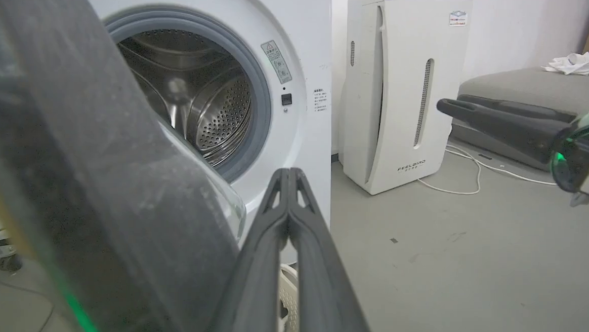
Q: Could you figure out which of the surface at column 391, row 142 and the surface at column 435, row 255 is farther away?
A: surface at column 391, row 142
Q: Seen from the camera, which is farther off, the surface at column 427, row 153 or the surface at column 203, row 77?
A: surface at column 427, row 153
Q: What is the true 3D distance from the surface at column 435, row 255 to the surface at column 422, row 112 (centimetres)?
A: 48.4
Q: 120 centimetres: is the surface at column 385, row 135 farther than that from the camera?
A: Nope.
Q: What's the depth of the surface at column 422, row 112 in this frame (centimetres)?
A: 88.4
Q: For the log: distance between the surface at column 418, row 107 and the surface at column 391, row 142 (centimetres)?
A: 15.1
Q: What's the z-distance of the surface at column 418, row 107 from the camera (centimetres)?
A: 85.0
